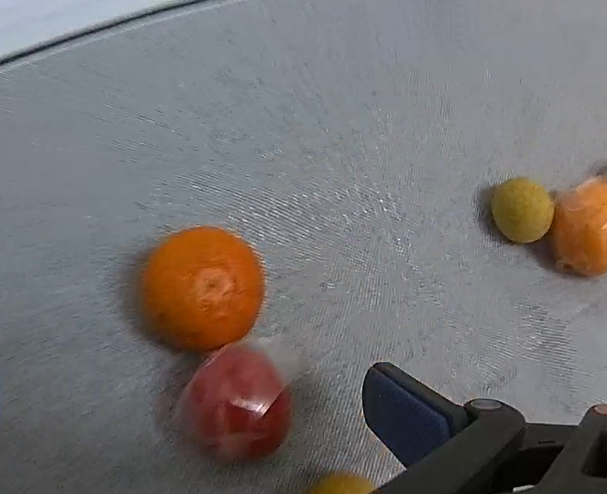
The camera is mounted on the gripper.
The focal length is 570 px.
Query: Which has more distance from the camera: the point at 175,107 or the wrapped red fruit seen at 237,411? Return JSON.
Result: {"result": "point at 175,107"}
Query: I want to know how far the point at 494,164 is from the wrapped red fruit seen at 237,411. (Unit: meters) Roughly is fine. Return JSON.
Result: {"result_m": 0.15}
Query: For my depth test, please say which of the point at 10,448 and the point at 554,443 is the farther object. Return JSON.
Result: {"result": "point at 10,448"}
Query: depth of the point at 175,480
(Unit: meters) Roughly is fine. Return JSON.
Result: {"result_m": 0.16}
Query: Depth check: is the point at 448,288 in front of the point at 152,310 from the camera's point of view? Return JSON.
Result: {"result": false}
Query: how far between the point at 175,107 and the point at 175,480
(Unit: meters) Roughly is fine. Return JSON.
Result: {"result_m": 0.14}
